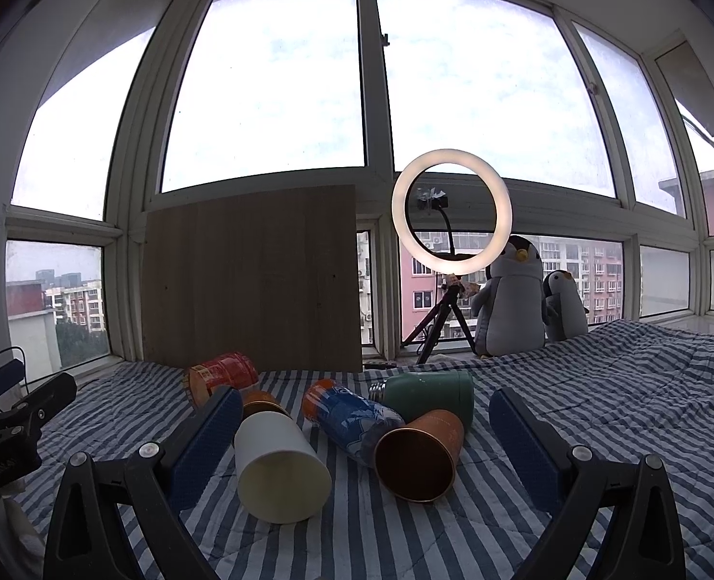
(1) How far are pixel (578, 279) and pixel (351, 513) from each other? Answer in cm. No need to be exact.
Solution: The distance is about 93 cm.
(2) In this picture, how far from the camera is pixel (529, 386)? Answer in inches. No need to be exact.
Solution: Depth: 16 in.
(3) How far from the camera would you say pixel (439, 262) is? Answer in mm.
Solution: Its depth is about 595 mm.
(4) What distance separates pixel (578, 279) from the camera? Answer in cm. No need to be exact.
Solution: The camera is 75 cm from pixel (578, 279).
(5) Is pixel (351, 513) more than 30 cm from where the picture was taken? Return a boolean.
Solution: False
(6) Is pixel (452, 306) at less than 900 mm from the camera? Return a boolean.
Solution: True
